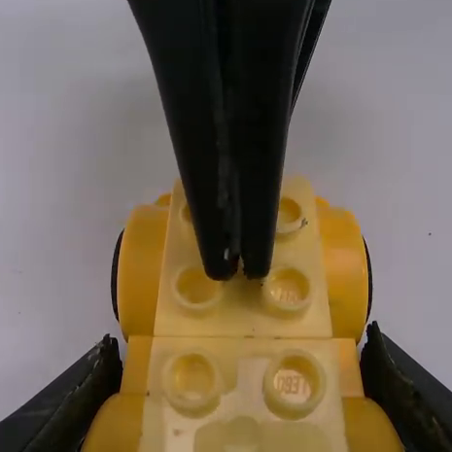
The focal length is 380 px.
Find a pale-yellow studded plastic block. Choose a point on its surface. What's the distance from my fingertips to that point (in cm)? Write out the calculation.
Where the fingertips would meet: pixel (230, 360), depth ≈ 9.5 cm
Pale-yellow studded plastic block: pixel (222, 394), depth ≈ 5.9 cm
Ahead = object depth − fingertip depth = 5.9 − 9.5 = -3.6 cm
Right of the fingertips ≈ -0.2 cm
Down from the fingertips ≈ -0.7 cm
Straight-line distance = √(ahead² + right² + down²) = √((-3.6)² + (-0.2)² + (-0.7)²) = 3.7 cm
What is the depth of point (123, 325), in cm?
8.2
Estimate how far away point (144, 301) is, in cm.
8.1
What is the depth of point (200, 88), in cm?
5.2
